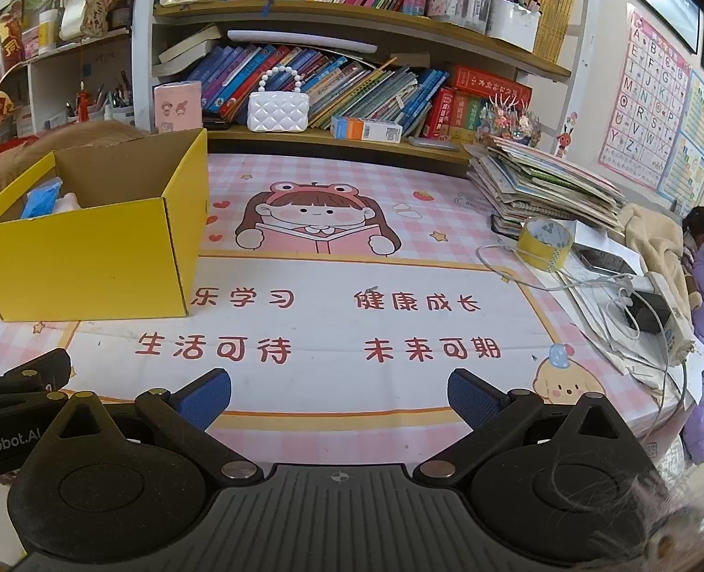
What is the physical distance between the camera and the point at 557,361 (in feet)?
1.01

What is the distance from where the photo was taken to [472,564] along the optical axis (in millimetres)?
33

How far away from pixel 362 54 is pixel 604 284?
656 millimetres

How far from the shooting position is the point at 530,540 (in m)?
0.04

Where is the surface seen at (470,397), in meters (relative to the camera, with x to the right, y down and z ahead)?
(0.042, 0.039, 0.110)

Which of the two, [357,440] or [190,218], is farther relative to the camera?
[190,218]

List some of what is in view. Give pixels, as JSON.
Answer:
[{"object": "charger", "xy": [640, 307]}, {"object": "yellow tape roll", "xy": [542, 243]}]

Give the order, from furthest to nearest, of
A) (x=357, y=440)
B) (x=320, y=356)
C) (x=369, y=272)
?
1. (x=369, y=272)
2. (x=320, y=356)
3. (x=357, y=440)

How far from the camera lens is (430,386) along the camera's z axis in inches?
10.52

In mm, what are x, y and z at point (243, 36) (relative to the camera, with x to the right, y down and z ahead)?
(-214, -508, 522)

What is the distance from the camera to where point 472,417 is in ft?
0.35

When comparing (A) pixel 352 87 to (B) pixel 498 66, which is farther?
(B) pixel 498 66

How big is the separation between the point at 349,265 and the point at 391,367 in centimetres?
14.2

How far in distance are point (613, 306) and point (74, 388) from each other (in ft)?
2.11

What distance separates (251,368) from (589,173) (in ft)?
2.19

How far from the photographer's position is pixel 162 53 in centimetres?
51.6

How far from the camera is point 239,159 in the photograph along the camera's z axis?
60.5cm

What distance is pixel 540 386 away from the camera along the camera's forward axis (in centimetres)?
27.9
